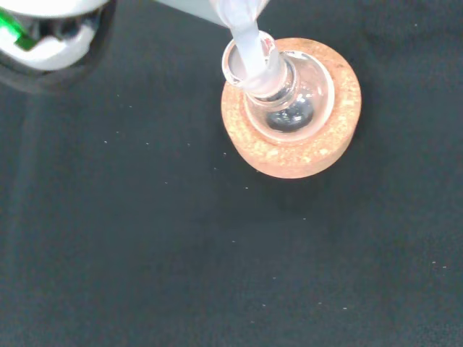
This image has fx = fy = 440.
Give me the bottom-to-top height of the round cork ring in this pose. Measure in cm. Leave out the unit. 3.0
